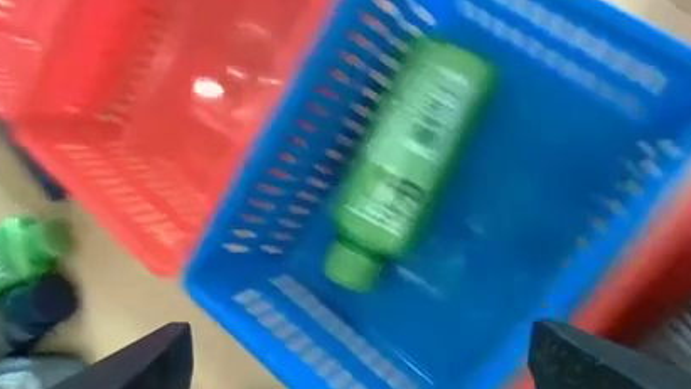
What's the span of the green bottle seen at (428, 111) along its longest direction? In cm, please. 9.7 centimetres end to end.
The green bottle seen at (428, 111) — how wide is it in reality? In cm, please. Around 3.3 centimetres, I'd say.
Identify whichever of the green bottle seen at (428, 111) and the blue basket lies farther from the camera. I'd go with the blue basket.
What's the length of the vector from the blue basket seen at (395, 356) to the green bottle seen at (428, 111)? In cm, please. Roughly 10.2 centimetres in a straight line.
